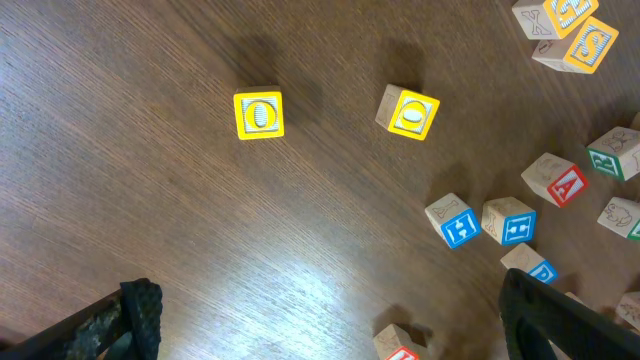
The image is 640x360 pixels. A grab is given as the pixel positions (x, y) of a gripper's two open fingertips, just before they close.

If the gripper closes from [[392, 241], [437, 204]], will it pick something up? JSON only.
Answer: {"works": false, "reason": "finger_hits_object"}

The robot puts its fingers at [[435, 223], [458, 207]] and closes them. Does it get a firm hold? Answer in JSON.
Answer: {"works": false, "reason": "too_narrow"}

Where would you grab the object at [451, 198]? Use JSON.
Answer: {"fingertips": [[421, 231], [472, 199]]}

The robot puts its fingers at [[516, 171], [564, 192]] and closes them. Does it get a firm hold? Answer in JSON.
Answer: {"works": true}

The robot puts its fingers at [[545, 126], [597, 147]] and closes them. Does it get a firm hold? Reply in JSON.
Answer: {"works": false, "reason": "misses"}

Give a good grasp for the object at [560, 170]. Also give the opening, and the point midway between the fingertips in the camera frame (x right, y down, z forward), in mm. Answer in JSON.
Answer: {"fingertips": [[526, 157], [550, 204]], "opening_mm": 63, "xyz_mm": [199, 1, 294]}

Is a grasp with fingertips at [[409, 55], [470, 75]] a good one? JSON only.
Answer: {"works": false, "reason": "misses"}

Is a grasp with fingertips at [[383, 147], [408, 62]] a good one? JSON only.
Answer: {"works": true}

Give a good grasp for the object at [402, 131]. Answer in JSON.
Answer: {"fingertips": [[386, 141], [415, 75]]}

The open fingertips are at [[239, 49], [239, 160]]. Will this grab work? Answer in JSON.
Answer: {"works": true}

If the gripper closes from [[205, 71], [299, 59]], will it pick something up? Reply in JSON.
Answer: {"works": false, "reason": "slips"}

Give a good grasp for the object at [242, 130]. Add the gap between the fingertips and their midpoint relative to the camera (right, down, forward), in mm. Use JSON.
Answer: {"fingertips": [[222, 110], [297, 106]], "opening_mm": 53, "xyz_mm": [-43, -51, 231]}

